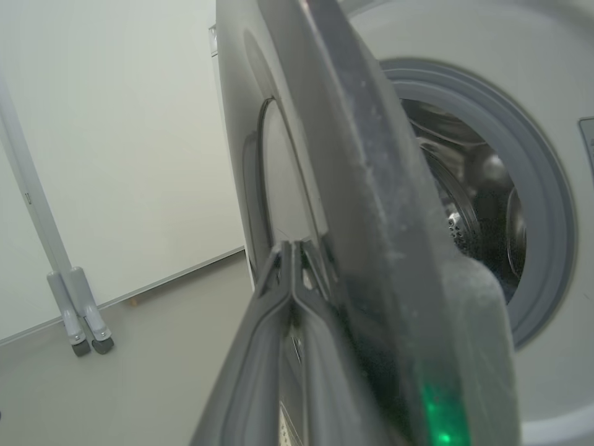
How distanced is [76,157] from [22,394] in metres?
0.78

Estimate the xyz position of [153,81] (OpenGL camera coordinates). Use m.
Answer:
(-0.536, 0.531, -1.133)

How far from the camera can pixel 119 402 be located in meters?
0.73

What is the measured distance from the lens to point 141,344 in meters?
0.96

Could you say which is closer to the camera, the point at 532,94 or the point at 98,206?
the point at 532,94

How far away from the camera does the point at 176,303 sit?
120.4cm

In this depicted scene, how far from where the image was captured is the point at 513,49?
0.23 metres

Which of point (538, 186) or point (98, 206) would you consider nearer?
point (538, 186)

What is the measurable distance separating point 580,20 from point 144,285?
4.448ft

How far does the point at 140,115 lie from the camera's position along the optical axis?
3.685 ft

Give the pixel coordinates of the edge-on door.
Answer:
(379,223)

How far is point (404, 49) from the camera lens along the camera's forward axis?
0.29 m

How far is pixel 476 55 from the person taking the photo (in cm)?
25.2

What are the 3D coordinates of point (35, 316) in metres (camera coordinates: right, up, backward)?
(-0.953, -0.339, -1.001)

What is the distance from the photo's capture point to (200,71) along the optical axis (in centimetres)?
122.0

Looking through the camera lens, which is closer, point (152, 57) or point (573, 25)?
point (573, 25)

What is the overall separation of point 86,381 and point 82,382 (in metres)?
0.01

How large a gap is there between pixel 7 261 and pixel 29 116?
489 mm
